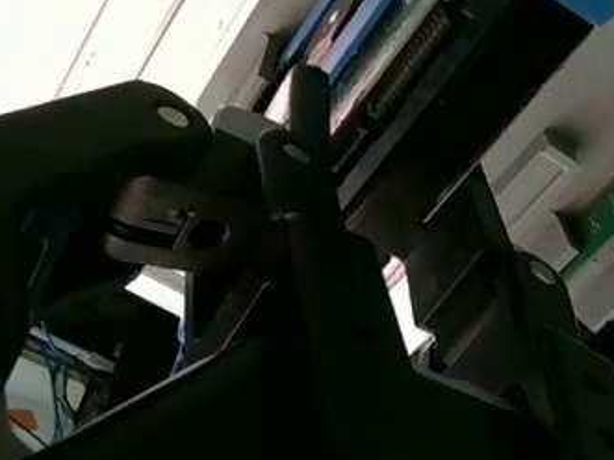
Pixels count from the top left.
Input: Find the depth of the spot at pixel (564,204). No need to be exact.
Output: Approximately 30 cm.
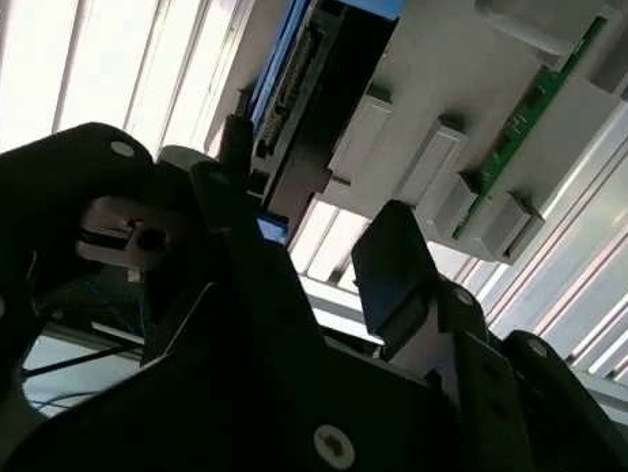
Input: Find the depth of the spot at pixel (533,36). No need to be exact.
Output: Approximately 15 cm.
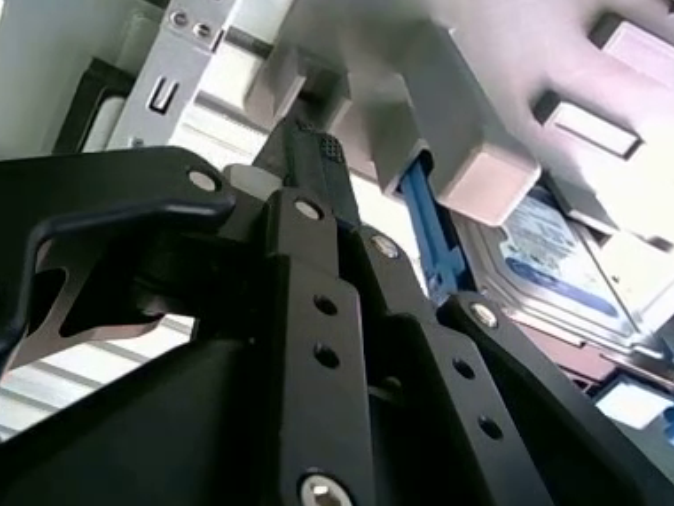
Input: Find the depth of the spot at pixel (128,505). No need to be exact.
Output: Approximately 6 cm.
